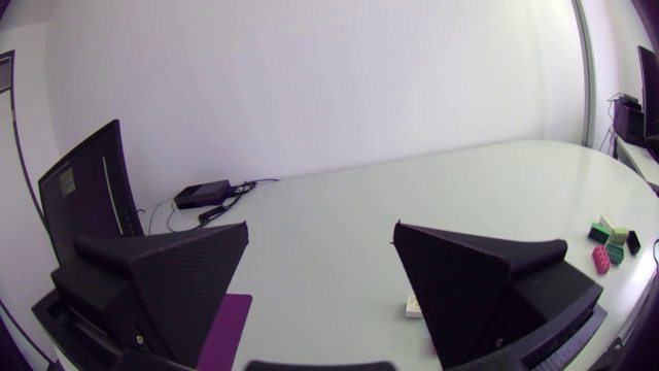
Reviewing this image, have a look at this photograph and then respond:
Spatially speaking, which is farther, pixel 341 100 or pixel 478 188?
pixel 341 100

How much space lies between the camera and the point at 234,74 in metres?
0.776

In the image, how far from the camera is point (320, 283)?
40.4 cm

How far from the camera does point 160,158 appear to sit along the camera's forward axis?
936 mm

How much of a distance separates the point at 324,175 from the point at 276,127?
0.254 meters

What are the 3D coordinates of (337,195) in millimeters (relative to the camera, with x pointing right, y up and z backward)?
(58, -85, -717)

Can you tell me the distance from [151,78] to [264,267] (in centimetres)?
92.1

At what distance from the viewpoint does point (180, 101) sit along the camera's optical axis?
823mm

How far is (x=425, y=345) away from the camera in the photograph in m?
0.233

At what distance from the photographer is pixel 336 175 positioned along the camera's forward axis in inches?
33.44

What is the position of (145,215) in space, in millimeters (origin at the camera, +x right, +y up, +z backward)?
(-816, -228, -869)

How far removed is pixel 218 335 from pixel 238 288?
12.5cm

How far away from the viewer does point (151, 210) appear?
0.914m

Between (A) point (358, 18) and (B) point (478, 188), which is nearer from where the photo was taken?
(B) point (478, 188)

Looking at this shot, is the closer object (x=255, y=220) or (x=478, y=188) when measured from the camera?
(x=478, y=188)

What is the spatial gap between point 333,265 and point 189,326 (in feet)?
1.375

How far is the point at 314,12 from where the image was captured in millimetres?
674

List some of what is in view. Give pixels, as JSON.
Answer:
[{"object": "white brick", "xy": [413, 307]}]
